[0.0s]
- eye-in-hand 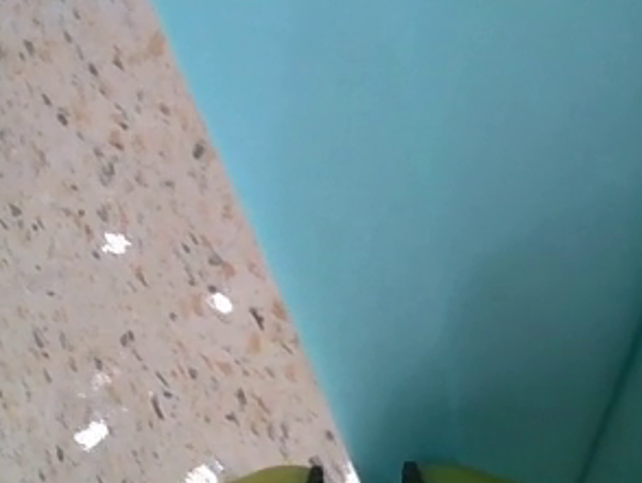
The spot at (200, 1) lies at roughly 9.8 cm from the camera.
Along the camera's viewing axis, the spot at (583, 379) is 7.5 cm out.
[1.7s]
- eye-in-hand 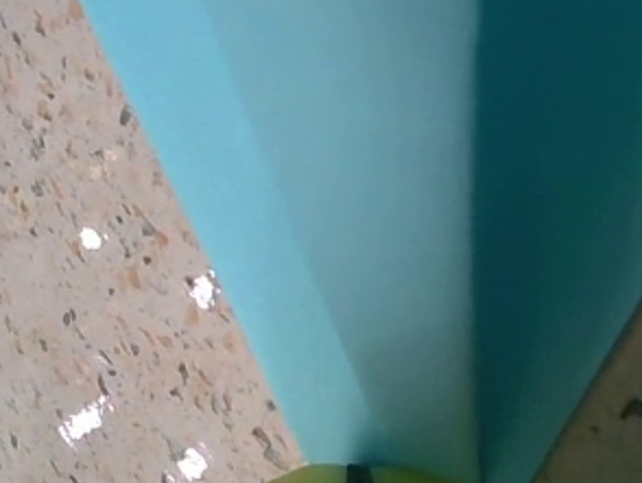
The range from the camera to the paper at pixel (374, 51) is 7.1 cm.
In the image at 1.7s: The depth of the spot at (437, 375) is 8.0 cm.
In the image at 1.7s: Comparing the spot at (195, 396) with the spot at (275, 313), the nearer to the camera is the spot at (275, 313).
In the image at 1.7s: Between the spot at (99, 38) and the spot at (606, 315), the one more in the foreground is the spot at (606, 315).
